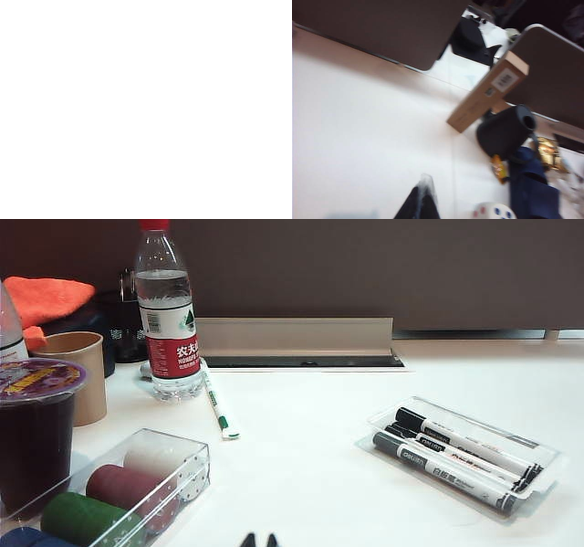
The point at (294, 84) sits 20.7 inches from the camera.
The distance from the camera to the point at (417, 199) is 3.4 inches.
Relative to the camera, the dark cup at pixel (503, 131) is deeper than the point at (363, 184) by 6.3 inches.
In this photo, of the point at (387, 110) and the point at (546, 74), the one closer to the camera is the point at (387, 110).
The point at (322, 138) appears at a camera distance of 19.2 inches.
The distance from the camera to the point at (396, 91) comes out to 26.3 inches.
